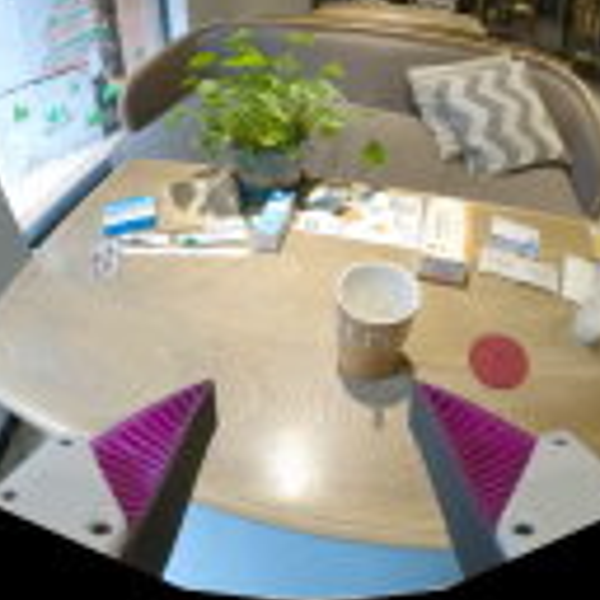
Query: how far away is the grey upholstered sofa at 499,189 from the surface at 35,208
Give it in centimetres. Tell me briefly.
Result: Around 157.8 cm, point to point.
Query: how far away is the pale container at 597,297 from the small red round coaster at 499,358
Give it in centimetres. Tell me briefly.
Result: Around 16.9 cm, point to point.
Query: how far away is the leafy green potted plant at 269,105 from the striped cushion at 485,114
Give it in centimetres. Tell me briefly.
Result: Around 92.7 cm, point to point.
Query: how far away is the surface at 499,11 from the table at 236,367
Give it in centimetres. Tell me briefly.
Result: Around 528.0 cm, point to point.
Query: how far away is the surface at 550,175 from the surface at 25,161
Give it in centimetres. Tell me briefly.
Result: Around 185.9 cm, point to point.
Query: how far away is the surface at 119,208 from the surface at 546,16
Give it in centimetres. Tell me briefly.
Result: Around 632.8 cm, point to point.
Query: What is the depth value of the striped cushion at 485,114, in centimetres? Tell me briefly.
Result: Somewhere near 116.9 cm.
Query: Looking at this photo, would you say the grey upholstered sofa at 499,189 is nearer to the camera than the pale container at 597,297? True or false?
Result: False.
